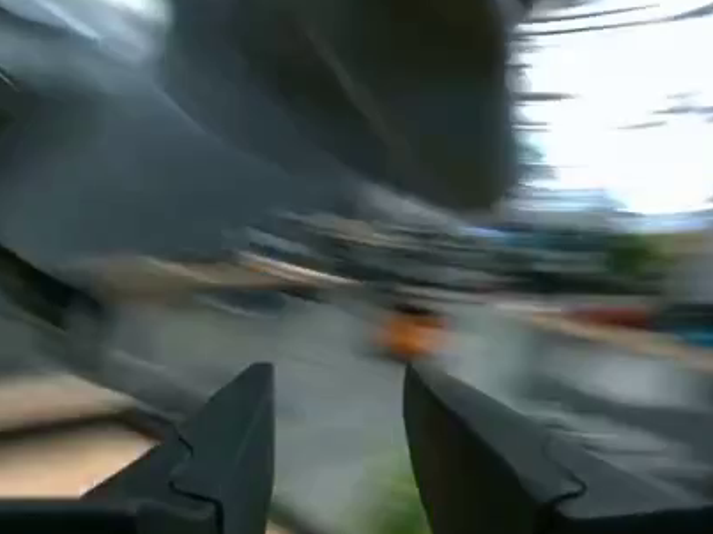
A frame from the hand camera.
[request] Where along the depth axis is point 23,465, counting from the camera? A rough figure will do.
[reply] 58 cm
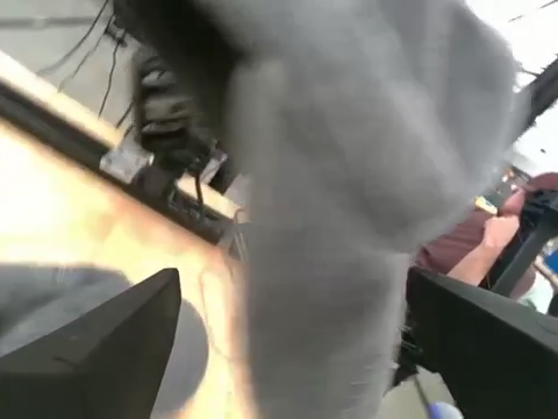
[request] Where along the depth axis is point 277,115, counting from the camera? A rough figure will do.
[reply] 8 cm
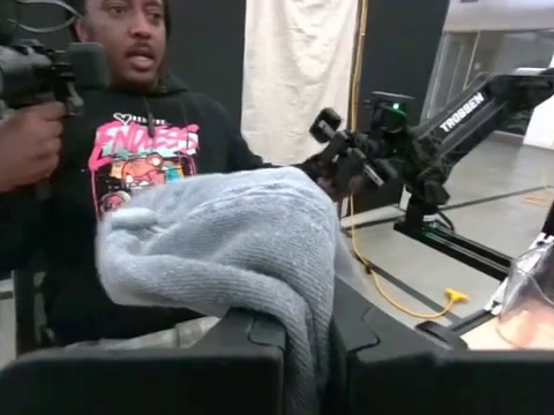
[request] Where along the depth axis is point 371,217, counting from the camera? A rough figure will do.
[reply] 336 cm
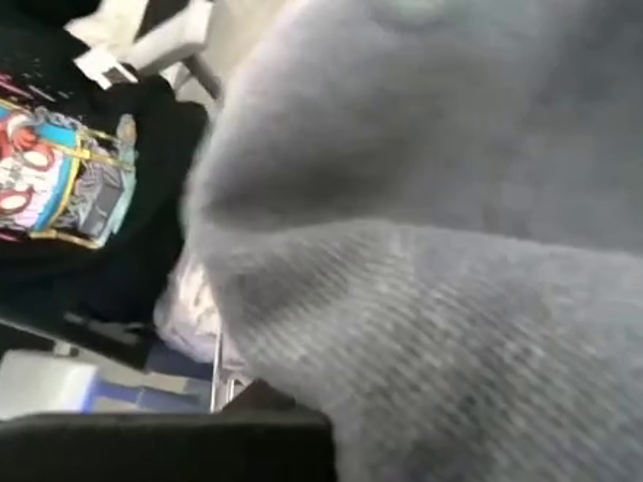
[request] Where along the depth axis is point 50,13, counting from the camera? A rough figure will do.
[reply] 64 cm
